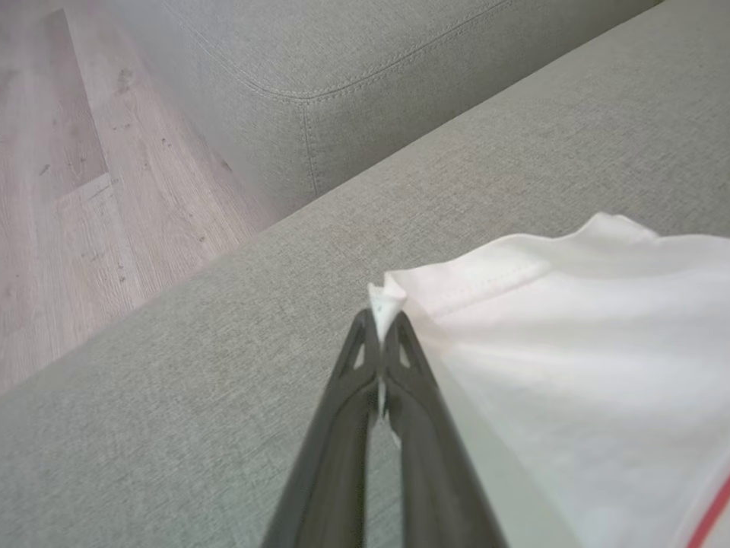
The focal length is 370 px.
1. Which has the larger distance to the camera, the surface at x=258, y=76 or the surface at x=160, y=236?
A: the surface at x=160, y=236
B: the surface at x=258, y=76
A
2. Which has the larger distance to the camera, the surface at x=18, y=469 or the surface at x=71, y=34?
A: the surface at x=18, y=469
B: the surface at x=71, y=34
B
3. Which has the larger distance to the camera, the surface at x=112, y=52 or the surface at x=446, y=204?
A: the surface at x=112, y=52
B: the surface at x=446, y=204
A
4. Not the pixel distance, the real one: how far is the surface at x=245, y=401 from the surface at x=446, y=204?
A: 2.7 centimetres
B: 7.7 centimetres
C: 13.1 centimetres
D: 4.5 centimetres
C
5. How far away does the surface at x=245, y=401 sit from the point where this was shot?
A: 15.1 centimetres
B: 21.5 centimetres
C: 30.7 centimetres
A
